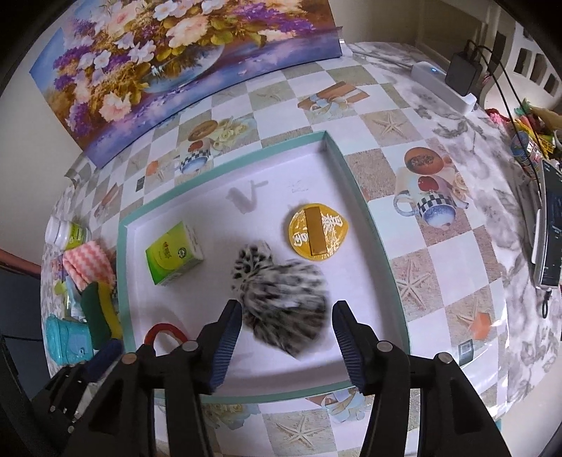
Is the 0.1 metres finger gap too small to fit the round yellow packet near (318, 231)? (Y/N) N
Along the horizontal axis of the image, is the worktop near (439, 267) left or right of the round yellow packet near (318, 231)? right
